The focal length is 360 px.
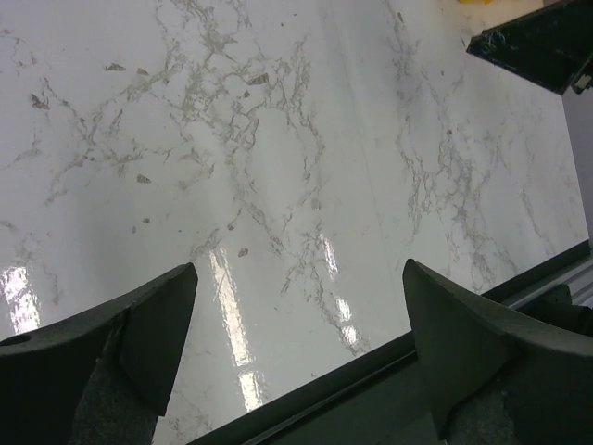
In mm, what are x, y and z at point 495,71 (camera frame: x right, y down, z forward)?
(306, -240, 567)

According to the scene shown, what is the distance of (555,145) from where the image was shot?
2.121ft

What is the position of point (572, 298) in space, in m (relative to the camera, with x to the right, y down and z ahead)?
(0.464, 0.128, 0.615)

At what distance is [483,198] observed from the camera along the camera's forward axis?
20.50 inches

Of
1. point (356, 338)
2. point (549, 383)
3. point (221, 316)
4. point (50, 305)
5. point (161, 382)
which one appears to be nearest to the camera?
point (549, 383)

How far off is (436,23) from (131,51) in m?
0.412

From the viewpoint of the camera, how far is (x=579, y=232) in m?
0.664

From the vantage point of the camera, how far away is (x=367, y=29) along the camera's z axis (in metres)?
0.433

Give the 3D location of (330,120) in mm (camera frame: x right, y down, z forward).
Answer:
(31, -112, 392)

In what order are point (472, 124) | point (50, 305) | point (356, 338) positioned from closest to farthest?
point (50, 305) < point (356, 338) < point (472, 124)

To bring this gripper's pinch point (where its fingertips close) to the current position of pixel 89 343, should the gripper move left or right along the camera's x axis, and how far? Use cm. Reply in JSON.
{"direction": "left", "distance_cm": 4.3}

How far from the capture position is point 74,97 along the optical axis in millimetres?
271

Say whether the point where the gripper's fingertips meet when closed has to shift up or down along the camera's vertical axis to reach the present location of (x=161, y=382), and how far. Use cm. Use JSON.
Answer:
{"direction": "down", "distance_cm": 3.1}

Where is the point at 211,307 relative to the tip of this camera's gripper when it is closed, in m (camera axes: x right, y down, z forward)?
(-0.075, 0.053, 0.161)

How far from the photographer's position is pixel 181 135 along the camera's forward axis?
1.017ft

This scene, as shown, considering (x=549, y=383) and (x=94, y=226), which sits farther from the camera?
(x=94, y=226)

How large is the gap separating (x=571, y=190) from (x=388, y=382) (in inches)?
21.01

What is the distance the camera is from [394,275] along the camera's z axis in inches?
16.54

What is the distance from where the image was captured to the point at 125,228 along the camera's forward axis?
0.924 feet

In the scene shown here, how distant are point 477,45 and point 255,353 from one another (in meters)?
0.322

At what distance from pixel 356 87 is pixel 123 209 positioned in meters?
0.282

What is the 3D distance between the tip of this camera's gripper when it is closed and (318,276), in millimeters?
222

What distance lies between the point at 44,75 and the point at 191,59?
4.45 inches

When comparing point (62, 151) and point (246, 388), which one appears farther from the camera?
point (246, 388)

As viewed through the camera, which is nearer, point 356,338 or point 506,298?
point 356,338

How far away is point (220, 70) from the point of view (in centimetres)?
33.2

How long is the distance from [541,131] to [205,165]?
1.966 feet
